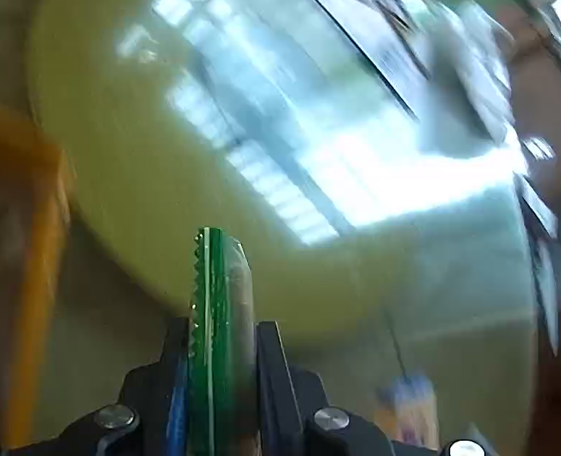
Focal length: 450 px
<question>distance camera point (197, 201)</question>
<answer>Looks like 0.227 meters.</answer>
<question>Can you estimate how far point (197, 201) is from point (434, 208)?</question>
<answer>The distance is about 0.265 meters.</answer>
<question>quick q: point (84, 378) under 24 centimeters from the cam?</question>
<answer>Yes</answer>
